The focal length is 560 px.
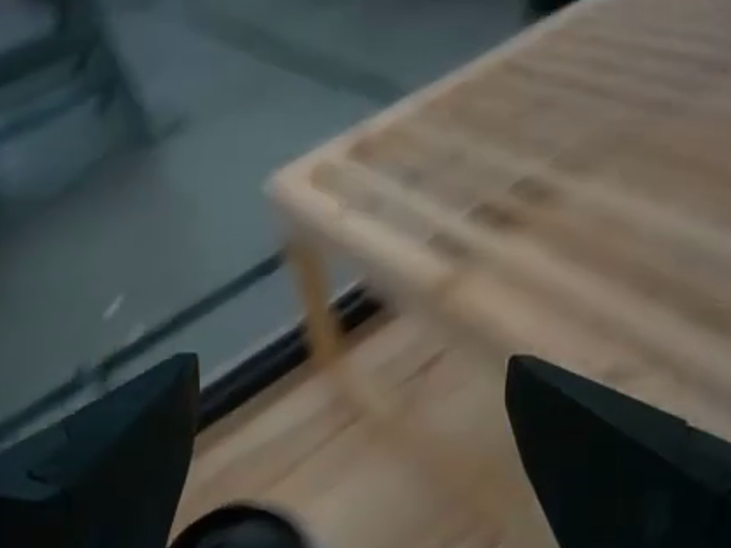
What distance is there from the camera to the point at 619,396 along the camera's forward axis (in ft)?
0.296

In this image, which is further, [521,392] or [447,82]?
[447,82]

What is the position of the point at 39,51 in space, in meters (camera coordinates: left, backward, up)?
(1.396, -2.295, 0.956)

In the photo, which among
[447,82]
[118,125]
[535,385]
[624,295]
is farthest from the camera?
[118,125]

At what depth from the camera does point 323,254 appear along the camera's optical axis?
0.967 ft

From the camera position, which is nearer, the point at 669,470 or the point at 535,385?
the point at 669,470

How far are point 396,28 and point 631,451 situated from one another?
319.5cm

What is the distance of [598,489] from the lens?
82 mm

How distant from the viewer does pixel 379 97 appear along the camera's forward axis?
97.24 inches

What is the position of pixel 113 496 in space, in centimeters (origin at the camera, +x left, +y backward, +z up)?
(3.1, -6.6, -2.8)

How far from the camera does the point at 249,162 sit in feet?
7.450

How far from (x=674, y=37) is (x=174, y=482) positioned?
1.205 feet

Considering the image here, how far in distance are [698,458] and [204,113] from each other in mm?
2779

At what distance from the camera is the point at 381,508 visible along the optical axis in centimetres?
33.1

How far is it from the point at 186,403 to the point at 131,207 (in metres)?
2.251

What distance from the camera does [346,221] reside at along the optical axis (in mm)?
265

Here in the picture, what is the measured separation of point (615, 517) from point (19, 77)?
2777 millimetres

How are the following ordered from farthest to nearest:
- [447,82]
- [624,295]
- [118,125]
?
[118,125] > [447,82] > [624,295]

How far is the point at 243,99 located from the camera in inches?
104.93

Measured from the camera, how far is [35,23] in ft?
7.523

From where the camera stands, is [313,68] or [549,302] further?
[313,68]

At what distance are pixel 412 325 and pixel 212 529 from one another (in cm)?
27.2

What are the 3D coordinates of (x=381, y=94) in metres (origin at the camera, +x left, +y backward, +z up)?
(-0.062, -2.498, 0.786)
